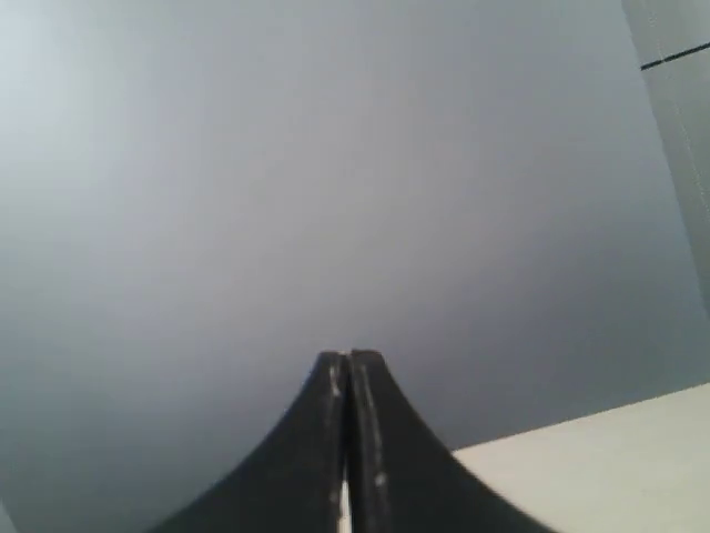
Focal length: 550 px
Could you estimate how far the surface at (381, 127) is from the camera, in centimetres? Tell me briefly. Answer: 89.7 cm from the camera.
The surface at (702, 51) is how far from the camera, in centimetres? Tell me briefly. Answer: Close to 88.1 cm.
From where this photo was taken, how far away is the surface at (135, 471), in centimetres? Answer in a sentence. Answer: It's about 96.4 cm away.
